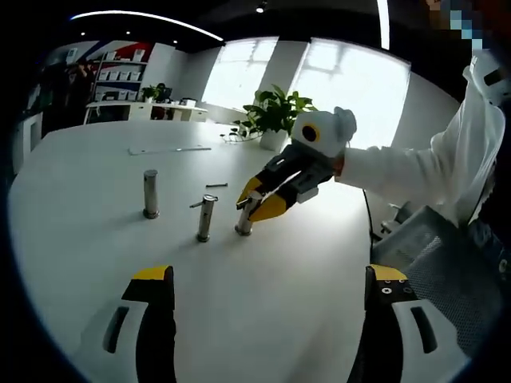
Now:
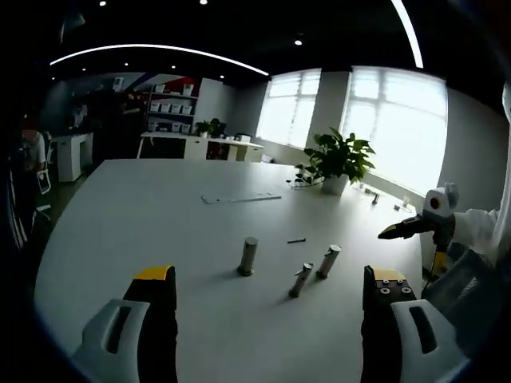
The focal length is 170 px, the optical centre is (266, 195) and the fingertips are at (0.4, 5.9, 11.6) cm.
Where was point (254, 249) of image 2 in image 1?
[153, 182]
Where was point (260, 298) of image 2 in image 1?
[162, 242]
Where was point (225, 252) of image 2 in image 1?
[136, 196]
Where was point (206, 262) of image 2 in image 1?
[115, 206]
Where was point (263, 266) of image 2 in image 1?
[171, 208]
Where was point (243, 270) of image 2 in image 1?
[147, 212]
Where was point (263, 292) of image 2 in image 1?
[169, 236]
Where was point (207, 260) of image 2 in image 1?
[117, 204]
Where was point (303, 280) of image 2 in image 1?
[207, 217]
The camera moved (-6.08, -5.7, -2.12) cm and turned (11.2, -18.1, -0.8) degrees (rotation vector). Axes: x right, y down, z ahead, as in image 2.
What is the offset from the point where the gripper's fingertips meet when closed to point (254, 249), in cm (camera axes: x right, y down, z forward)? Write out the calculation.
Same point in image 1: (153, 182)
Lens distortion: too large to triangulate
Depth by eye ≈ 23.5 cm
Right of the camera ≈ -1.7 cm
Down from the camera ≈ 7.8 cm
Offset = (right, down, depth) - fingertips = (-1.7, 7.8, 23.5) - (0.4, 5.9, 11.6) = (-2.1, 1.9, 11.9) cm
Is that point where the fingertips would close? no
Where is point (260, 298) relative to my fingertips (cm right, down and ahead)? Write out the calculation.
Same point in image 1: (162, 242)
Lens distortion: too large to triangulate
Depth by eye ≈ 21.0 cm
Right of the camera ≈ -0.8 cm
Down from the camera ≈ 14.9 cm
Offset = (right, down, depth) - fingertips = (-0.8, 14.9, 21.0) - (0.4, 5.9, 11.6) = (-1.2, 9.0, 9.4) cm
Is that point where the fingertips would close? no
